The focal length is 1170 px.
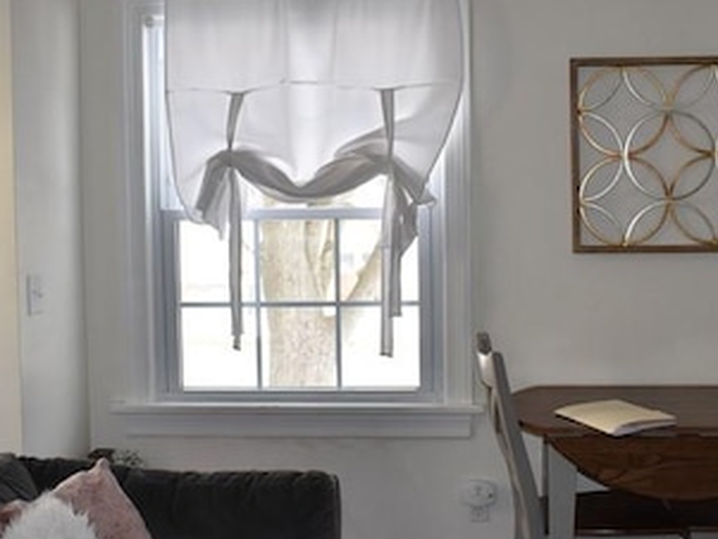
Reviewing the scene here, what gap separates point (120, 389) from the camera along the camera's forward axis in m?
3.84

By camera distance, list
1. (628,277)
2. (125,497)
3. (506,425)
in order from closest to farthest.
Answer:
(125,497) < (506,425) < (628,277)

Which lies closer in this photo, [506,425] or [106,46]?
[506,425]

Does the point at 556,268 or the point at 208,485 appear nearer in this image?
the point at 208,485

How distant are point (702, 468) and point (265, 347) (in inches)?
57.4

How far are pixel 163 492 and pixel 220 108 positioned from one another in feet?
4.32

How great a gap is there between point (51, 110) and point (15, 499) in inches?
53.4

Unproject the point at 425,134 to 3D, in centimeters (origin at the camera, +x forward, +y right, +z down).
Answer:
(354, 20, -41)

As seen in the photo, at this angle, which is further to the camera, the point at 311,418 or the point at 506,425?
the point at 311,418

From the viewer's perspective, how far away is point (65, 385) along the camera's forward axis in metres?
3.66

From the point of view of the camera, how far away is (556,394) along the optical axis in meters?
3.51

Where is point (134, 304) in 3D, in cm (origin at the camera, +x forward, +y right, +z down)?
(381, -72, 11)

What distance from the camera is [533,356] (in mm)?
3689

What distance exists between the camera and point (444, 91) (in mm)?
3525

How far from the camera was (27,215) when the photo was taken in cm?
335

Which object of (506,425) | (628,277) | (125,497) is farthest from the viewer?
(628,277)

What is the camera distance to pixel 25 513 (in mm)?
2333

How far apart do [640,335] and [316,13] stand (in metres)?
1.42

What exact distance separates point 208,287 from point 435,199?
31.5 inches

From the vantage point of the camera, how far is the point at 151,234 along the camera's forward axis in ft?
12.5

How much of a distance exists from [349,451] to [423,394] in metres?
0.30

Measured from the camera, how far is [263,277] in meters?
3.80

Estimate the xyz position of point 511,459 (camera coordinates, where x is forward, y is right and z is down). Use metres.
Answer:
(3.15, 0.41, 0.51)
